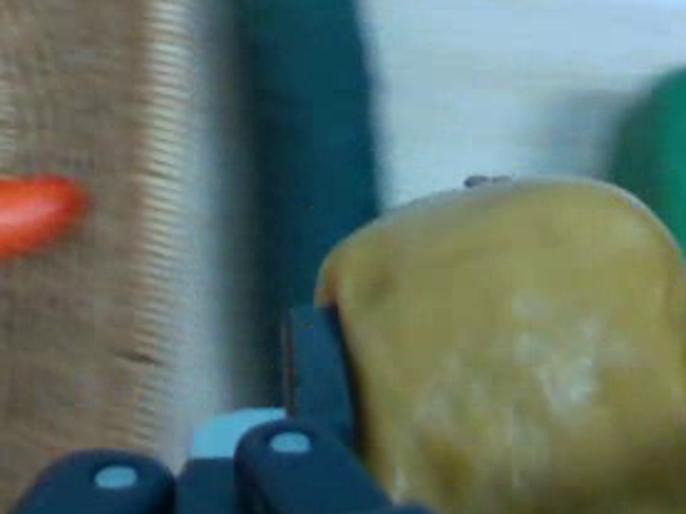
the cucumber near column 304, row 88 distance from pixel column 205, row 274	6 centimeters
the cucumber near column 304, row 88 z-depth	41 centimeters
Euclidean pixel column 100, row 497–pixel column 580, row 316	6 centimeters
pixel column 567, row 319–the potato near column 545, row 398 distance	1 centimeter
depth reading for pixel column 100, row 497	13 centimeters
pixel column 615, row 167 / pixel column 585, row 348 distance	27 centimeters
the potato near column 545, row 398 depth from viewpoint	17 centimeters
camera-nearest of pixel column 615, row 167 and pixel column 580, row 316	pixel column 580, row 316
